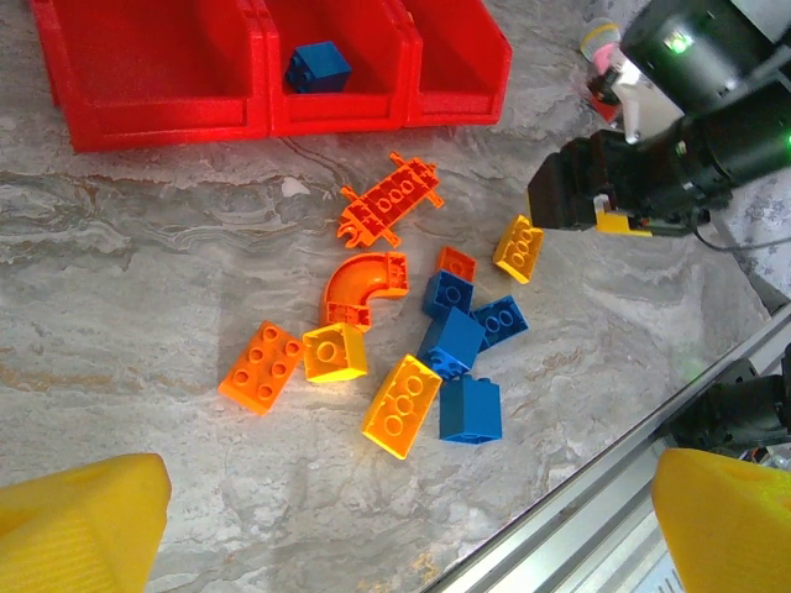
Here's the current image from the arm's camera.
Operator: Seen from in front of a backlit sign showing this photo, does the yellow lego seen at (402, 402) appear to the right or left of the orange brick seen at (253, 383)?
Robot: right
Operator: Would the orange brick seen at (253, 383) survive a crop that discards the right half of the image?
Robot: yes
